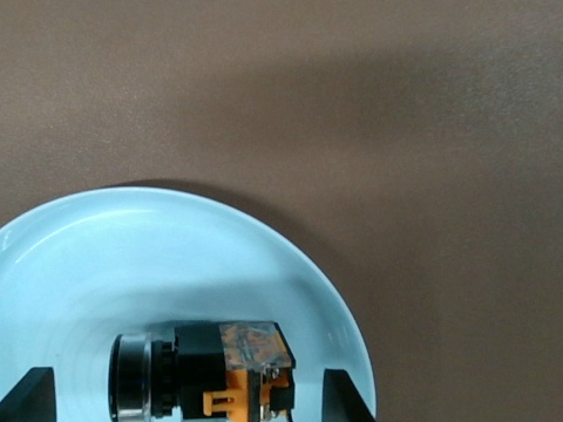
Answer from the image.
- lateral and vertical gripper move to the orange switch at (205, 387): 0.6 cm to the right, 0.5 cm up
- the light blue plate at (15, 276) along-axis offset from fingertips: 2.7 cm
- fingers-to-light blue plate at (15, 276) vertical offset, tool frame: 3.8 cm up
